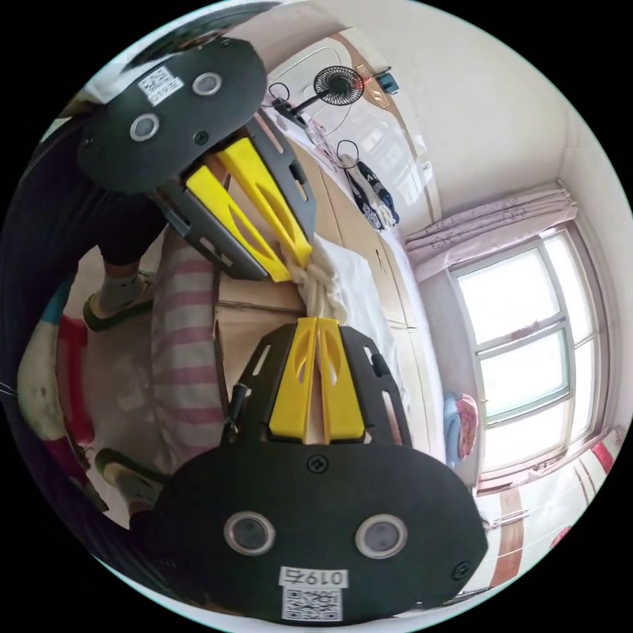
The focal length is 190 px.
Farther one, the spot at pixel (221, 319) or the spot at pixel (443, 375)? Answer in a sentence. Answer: Checking the spot at pixel (221, 319) against the spot at pixel (443, 375), the farther from the camera turns out to be the spot at pixel (443, 375).
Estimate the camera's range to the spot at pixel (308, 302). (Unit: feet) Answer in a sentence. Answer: The spot at pixel (308, 302) has a depth from the camera of 0.8 feet.
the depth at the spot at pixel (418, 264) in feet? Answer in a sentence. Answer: Measured from the camera, the spot at pixel (418, 264) is 7.6 feet away.
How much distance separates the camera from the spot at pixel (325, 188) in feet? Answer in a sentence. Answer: The spot at pixel (325, 188) has a depth from the camera of 1.8 feet.
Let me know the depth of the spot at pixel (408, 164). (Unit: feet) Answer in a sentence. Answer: The camera sees the spot at pixel (408, 164) at a depth of 4.2 feet.
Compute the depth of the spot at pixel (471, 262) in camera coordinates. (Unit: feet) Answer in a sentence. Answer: The depth of the spot at pixel (471, 262) is 7.1 feet.
